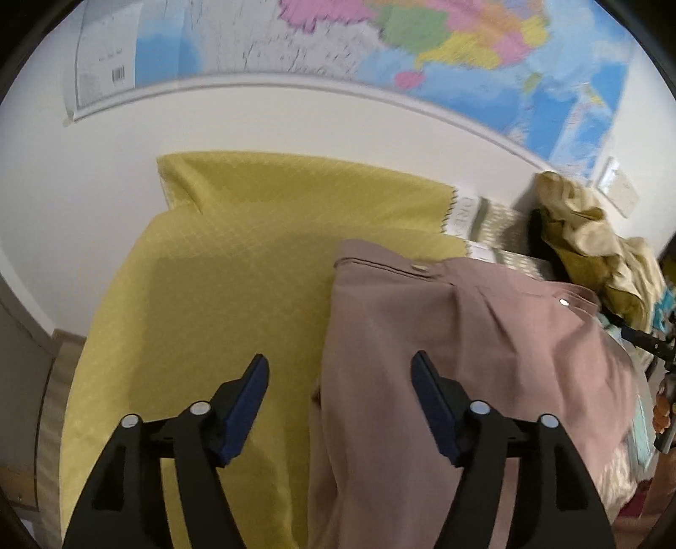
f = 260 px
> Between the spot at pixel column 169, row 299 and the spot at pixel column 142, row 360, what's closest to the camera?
From the camera's viewpoint, the closer of the spot at pixel column 169, row 299 and the spot at pixel column 142, row 360 is the spot at pixel column 142, row 360.
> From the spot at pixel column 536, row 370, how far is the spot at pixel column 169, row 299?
As the crow flies, the spot at pixel column 536, row 370 to the spot at pixel column 169, row 299 is 30.8 centimetres.
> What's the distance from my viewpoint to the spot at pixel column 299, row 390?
The distance between the lens and the spot at pixel column 299, row 390 is 15.8 centimetres.
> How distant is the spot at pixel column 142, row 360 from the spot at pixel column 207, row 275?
The real-world distance between the spot at pixel column 207, row 275 and the spot at pixel column 142, row 360 is approximately 10.3 centimetres.
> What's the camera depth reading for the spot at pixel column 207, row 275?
The range from the camera to the spot at pixel column 207, row 275 is 22.5 centimetres.
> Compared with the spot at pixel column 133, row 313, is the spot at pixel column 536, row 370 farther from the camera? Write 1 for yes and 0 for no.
0
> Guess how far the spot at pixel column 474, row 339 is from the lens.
Seen from the camera, the spot at pixel column 474, row 339 lies at a depth of 16.1 centimetres.
